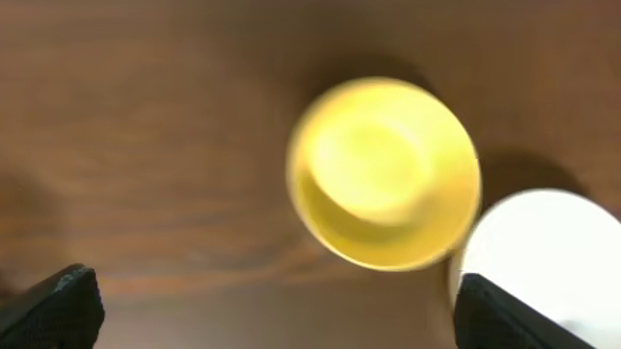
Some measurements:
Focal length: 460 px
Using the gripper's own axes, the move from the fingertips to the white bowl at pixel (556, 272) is 19.9 cm to the right, 14.4 cm down and 17.9 cm forward.
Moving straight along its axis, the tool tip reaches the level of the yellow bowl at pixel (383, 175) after 21.8 cm.
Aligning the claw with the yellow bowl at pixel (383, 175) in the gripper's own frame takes 8.0 cm to the right and 8.9 cm down.
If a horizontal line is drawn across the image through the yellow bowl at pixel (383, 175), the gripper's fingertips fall below it.
